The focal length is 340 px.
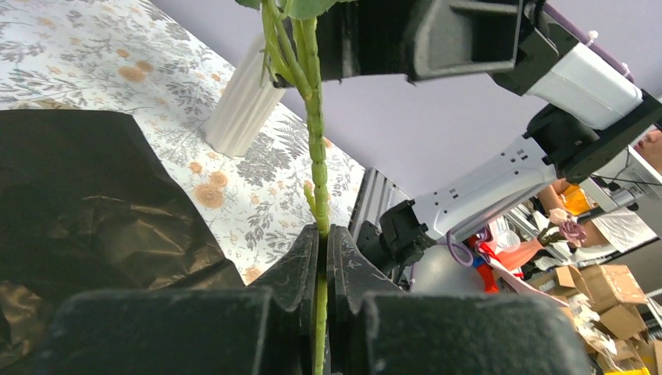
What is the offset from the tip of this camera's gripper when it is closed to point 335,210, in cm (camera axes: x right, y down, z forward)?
(0.8, 2.0, 52.1)

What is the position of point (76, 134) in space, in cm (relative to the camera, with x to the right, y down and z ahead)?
(-32.8, -7.2, 42.5)

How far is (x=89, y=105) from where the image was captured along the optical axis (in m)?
0.48

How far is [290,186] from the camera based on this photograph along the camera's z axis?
0.64 meters

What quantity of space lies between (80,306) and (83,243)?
1.347ft

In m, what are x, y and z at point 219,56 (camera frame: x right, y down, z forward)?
(-0.259, -0.309, 0.767)

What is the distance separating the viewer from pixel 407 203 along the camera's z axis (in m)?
0.54

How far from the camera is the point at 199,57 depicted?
720 mm

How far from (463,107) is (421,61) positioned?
2.335 feet

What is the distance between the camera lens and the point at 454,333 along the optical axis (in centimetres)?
3.1

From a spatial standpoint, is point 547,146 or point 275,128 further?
point 275,128

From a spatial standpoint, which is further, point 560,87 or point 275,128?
point 275,128

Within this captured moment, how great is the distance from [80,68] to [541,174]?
691mm

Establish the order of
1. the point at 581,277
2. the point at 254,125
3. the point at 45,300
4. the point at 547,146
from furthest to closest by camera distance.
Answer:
the point at 581,277 > the point at 254,125 > the point at 547,146 > the point at 45,300

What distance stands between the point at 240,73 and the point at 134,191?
8.74 inches

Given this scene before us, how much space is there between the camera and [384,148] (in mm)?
842

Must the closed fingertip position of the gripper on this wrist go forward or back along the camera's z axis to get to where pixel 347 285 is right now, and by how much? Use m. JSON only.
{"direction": "back", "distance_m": 0.069}

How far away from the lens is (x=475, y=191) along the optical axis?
485 millimetres

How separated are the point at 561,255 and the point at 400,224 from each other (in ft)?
4.05

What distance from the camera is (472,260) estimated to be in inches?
31.16

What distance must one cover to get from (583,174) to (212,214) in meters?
0.52

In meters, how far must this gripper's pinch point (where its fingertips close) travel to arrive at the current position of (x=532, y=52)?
0.22

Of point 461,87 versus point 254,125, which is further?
point 461,87

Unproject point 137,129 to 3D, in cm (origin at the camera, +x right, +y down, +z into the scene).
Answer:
(-29.1, -9.3, 49.8)

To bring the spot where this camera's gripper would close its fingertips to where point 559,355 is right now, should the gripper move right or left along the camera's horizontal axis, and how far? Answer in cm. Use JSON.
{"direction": "right", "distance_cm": 2.2}

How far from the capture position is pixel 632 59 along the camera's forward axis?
2.087 ft

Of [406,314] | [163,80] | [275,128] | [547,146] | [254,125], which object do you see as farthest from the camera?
[275,128]
